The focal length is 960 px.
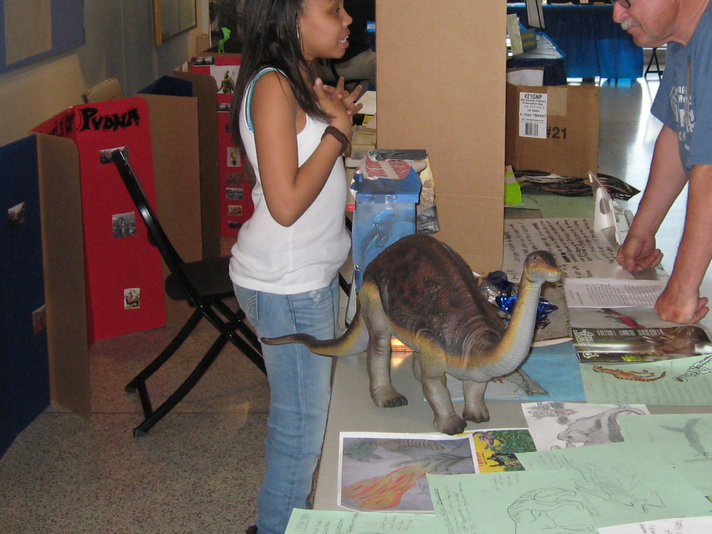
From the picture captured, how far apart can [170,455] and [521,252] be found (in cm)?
129

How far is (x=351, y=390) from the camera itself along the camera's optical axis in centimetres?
160

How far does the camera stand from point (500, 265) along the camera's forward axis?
7.10 ft

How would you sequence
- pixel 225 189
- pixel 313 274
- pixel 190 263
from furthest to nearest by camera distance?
pixel 225 189 > pixel 190 263 > pixel 313 274

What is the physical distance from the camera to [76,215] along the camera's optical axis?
2867 millimetres

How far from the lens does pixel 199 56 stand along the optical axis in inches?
206

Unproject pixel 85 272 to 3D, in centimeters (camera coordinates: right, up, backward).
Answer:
(-95, -2, -353)

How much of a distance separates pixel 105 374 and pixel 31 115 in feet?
4.94

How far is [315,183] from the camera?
175 cm

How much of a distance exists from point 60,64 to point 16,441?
2282 mm

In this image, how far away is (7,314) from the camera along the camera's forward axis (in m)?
2.74

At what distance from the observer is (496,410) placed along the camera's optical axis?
1.47 meters

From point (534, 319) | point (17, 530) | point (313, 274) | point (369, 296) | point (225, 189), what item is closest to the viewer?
point (534, 319)

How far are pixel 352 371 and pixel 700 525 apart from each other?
699 mm

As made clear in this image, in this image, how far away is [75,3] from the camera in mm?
4765

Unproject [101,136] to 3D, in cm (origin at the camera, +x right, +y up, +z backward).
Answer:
(-90, 47, -354)

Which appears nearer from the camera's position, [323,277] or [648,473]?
[648,473]

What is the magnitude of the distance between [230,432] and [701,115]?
6.46ft

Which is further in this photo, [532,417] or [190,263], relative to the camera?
[190,263]

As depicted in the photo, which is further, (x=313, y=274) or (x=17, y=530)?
(x=17, y=530)

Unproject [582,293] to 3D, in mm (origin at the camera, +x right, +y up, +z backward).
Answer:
(463, -55, -1937)

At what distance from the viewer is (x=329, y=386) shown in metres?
1.90

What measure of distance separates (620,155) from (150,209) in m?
4.28
